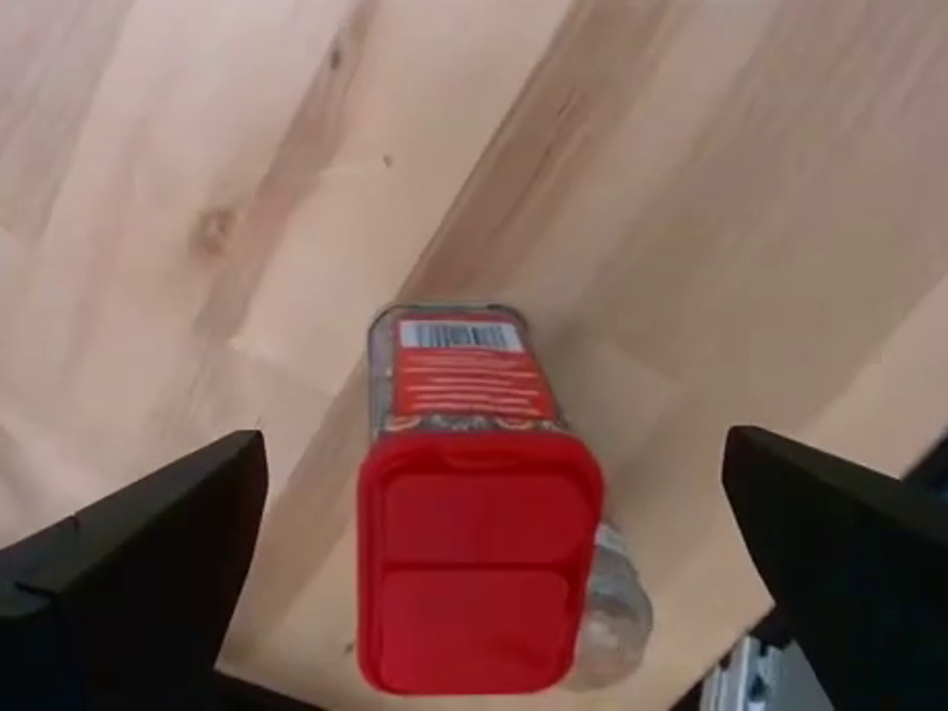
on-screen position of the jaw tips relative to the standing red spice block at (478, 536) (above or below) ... above
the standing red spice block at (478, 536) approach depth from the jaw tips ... 11 millimetres
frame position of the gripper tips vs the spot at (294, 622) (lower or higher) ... higher
